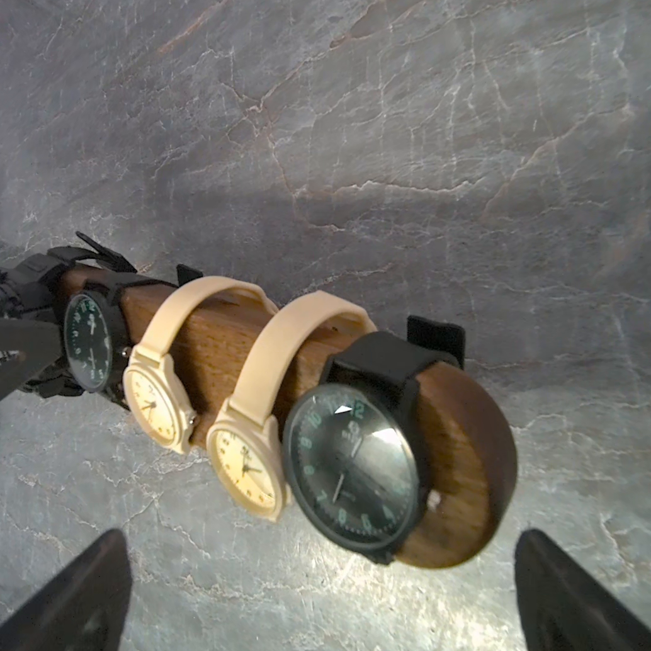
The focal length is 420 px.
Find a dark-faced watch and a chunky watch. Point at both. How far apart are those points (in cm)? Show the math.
Dark-faced watch: at (355, 454), depth ~ 10.2 cm
Chunky watch: at (242, 438), depth ~ 12.1 cm
Offset across the image ~ 3.1 cm
Depth offset = 12.1 - 10.2 = 1.9 cm
Total distance = sqrt(offset across the image**2 + depth offset**2) = sqrt(3.1**2 + 1.9**2) = 3.6 cm
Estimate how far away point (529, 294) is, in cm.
16.8
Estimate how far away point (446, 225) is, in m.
0.189
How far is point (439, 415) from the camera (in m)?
0.097
